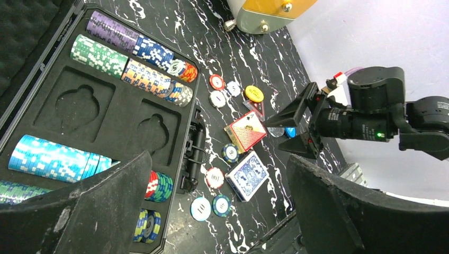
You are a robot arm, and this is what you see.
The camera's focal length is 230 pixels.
gripper approach distance the black rectangular hard plastic case at <114, 133>	10.9 cm
the black rectangular hard plastic case at <114, 133> left-right relation to gripper	Left
